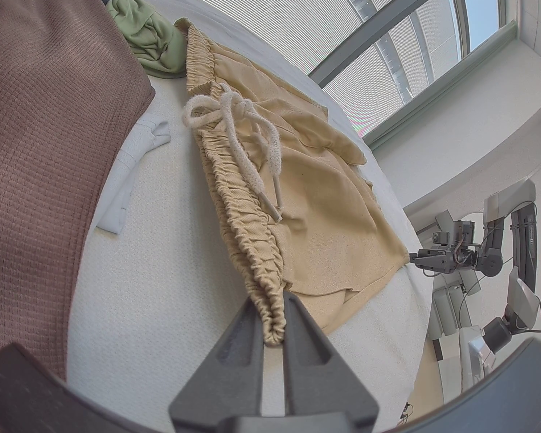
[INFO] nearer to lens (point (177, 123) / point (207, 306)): Point (207, 306)
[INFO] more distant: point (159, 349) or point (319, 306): Point (319, 306)
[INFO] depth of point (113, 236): 3 in
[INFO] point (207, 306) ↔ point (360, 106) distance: 79 in
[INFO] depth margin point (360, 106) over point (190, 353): 57 in
